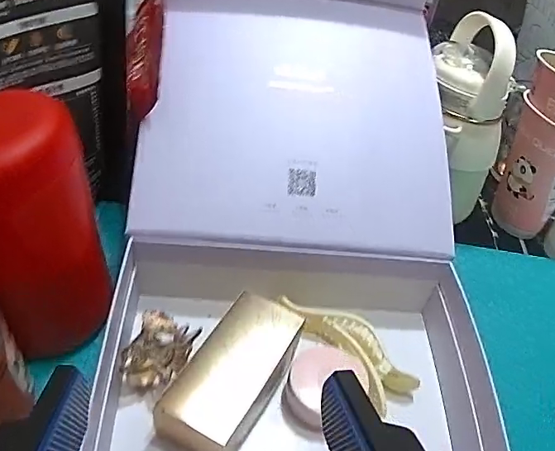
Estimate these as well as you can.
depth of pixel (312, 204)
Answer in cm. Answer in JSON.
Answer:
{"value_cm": 33.5}
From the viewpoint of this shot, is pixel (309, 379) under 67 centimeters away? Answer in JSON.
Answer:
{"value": true}
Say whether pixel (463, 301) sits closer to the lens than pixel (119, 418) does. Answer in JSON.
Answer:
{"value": false}
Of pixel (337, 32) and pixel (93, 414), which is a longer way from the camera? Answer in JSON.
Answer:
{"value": "pixel (337, 32)"}
